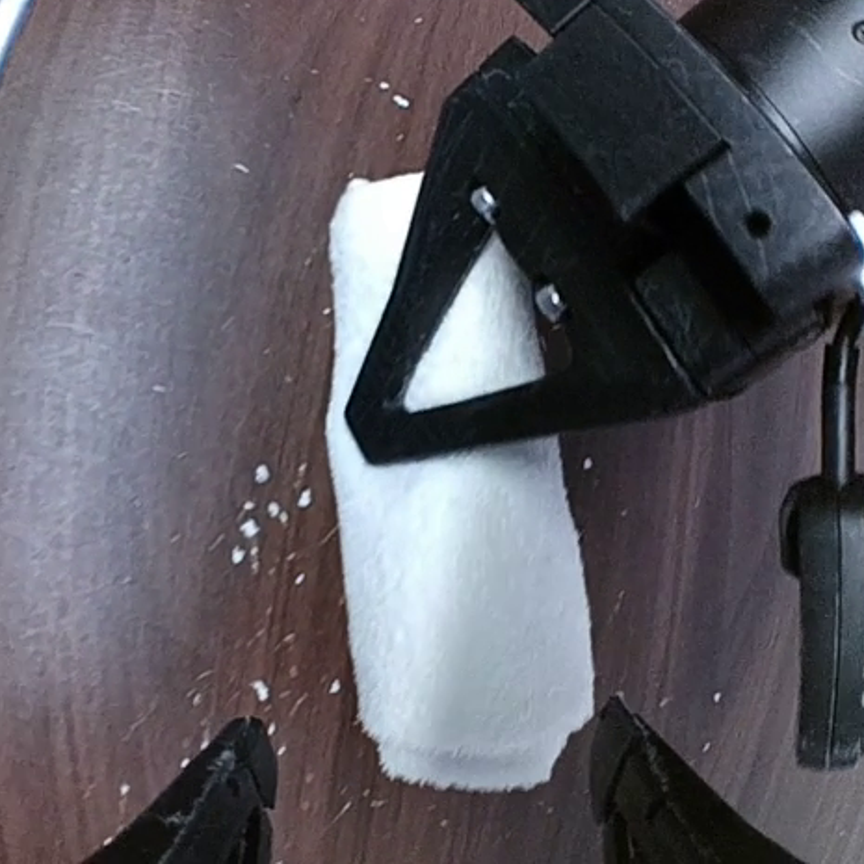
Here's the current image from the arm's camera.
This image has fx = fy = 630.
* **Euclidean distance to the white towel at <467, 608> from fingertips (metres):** 0.033
